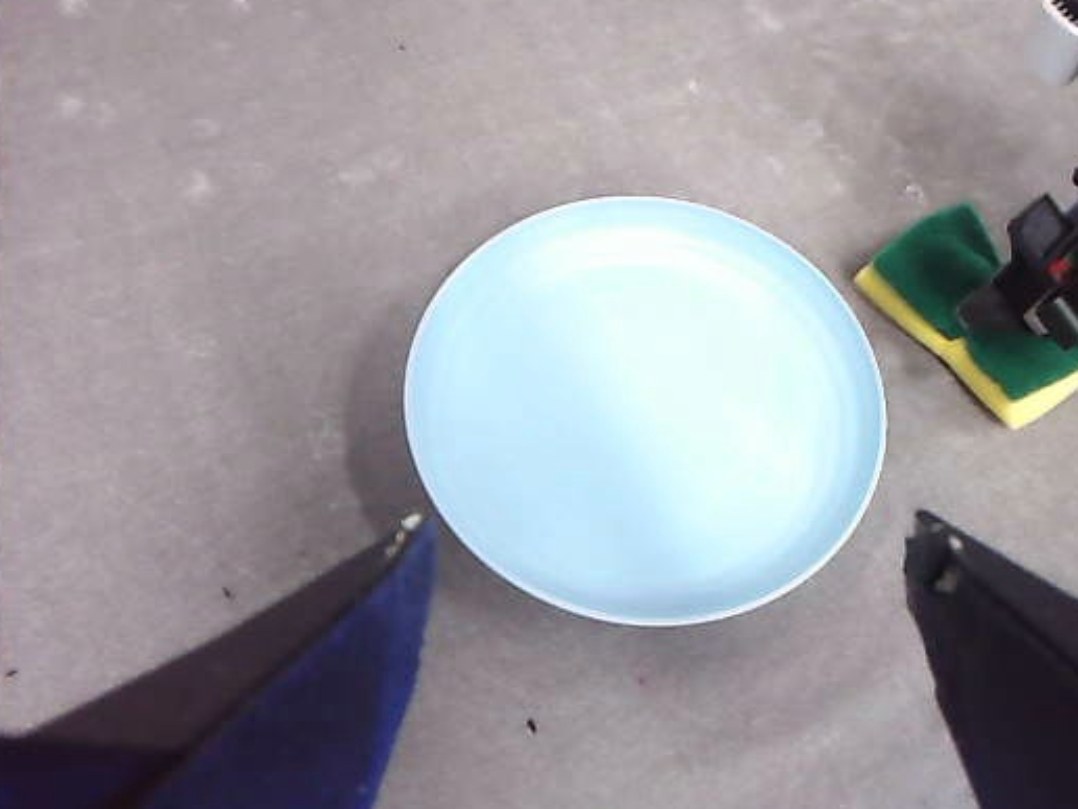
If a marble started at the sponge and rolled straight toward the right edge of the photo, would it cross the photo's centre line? No.
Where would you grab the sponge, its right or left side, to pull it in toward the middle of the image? Left.
